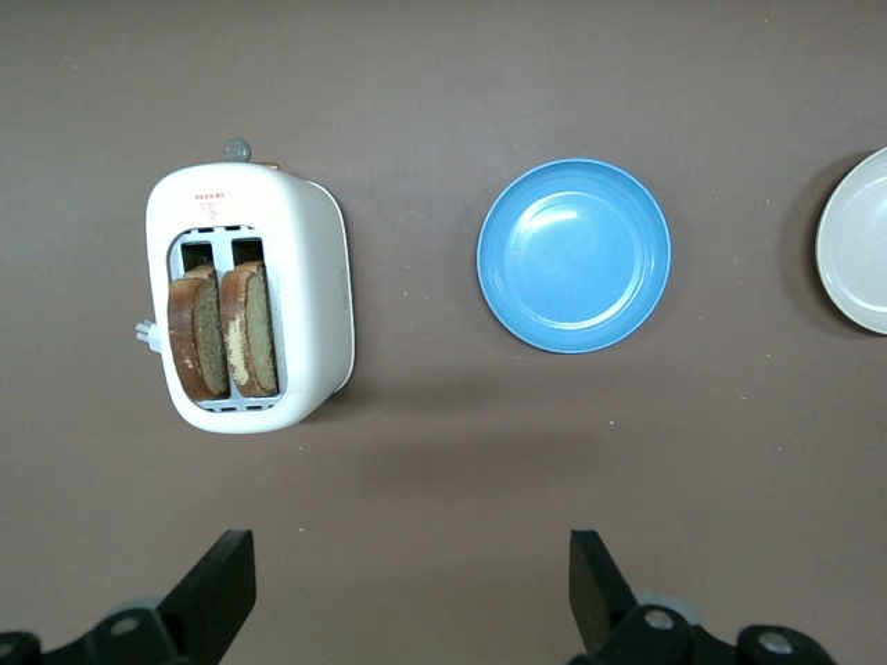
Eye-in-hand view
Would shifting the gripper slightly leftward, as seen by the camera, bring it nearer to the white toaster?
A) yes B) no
A
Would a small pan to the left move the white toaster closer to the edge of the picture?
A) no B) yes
A
